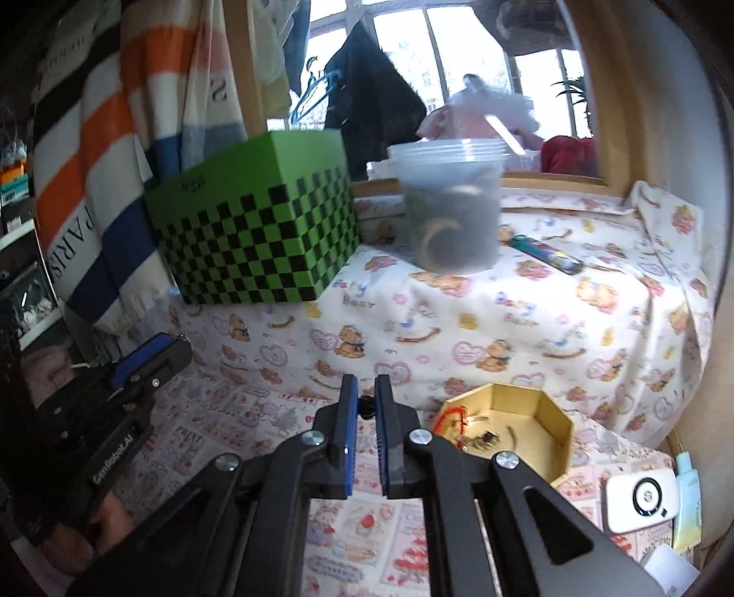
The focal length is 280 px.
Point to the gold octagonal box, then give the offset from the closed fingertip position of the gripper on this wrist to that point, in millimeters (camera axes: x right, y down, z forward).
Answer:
[528,430], offset (152, 76, 85)

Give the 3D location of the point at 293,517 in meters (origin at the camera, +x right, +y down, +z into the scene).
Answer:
(-0.015, 0.043, 0.046)

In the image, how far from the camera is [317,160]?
0.21 m

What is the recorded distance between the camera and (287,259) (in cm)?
20.1

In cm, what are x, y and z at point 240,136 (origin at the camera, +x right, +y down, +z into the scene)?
(-15.5, -21.5, 27.6)

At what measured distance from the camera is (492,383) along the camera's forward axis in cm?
23.5

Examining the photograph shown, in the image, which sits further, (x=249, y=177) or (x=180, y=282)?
(x=180, y=282)

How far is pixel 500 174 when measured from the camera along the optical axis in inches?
6.96

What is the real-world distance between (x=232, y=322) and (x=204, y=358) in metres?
0.12

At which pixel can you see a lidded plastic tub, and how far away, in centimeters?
(452, 207), 18.6 centimeters

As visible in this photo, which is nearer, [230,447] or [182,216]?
[182,216]

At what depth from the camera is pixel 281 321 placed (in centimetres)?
26.7

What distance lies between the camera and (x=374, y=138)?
503 millimetres

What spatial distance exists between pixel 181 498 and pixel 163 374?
0.12 metres

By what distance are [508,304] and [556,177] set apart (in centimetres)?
21.5

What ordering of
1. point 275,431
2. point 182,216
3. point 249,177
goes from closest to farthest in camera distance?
point 249,177 < point 182,216 < point 275,431

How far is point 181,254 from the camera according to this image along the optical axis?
0.23m

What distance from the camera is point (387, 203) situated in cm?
29.6

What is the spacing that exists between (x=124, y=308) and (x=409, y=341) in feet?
1.19
